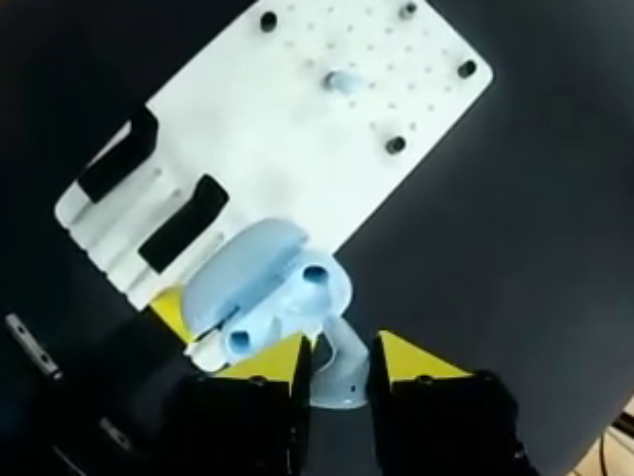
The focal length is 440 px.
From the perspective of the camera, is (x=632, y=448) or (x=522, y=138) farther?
(x=632, y=448)

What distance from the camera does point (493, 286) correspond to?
1.000 ft

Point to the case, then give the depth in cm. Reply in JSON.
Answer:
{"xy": [261, 278], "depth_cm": 13.5}

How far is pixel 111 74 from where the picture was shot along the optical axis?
26.8 centimetres

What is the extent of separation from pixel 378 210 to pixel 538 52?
0.190m

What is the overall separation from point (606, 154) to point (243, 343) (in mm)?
336

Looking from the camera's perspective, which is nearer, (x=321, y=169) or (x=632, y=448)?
(x=321, y=169)

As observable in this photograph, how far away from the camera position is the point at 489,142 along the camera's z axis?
298 millimetres

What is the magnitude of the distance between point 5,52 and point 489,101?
0.387 metres

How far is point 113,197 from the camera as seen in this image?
0.269 meters

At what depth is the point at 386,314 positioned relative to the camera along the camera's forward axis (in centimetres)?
29.7

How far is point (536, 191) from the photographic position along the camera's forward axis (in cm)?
30.4

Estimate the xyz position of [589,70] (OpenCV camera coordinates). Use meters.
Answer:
(0.237, -0.141, 0.304)

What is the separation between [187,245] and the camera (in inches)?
10.25

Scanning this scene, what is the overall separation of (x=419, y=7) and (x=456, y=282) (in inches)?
8.09

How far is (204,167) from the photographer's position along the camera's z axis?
0.274m

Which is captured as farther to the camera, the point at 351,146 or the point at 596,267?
the point at 596,267

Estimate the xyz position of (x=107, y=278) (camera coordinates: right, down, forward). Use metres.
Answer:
(-0.145, 0.031, 0.276)
